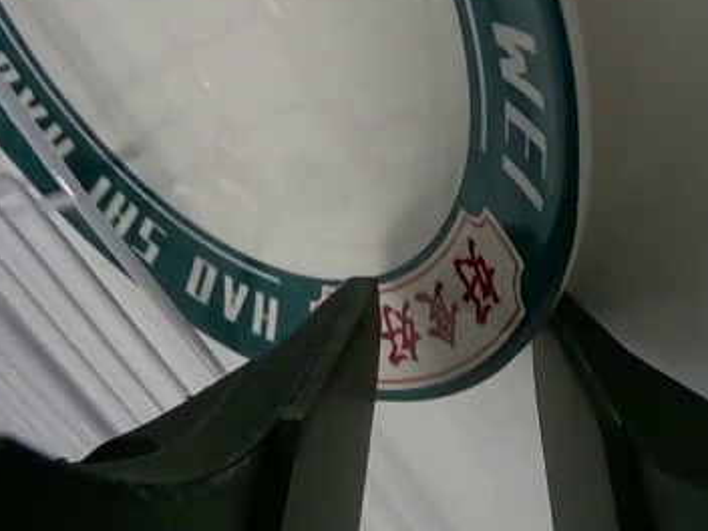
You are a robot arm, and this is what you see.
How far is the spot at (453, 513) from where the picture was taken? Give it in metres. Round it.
0.23 m
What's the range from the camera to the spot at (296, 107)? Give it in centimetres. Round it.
16 cm
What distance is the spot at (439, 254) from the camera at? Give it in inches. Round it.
6 in
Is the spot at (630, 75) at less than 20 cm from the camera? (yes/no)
yes
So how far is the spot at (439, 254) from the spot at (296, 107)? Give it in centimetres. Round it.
4 cm
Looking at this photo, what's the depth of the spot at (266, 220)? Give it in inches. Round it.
7 in
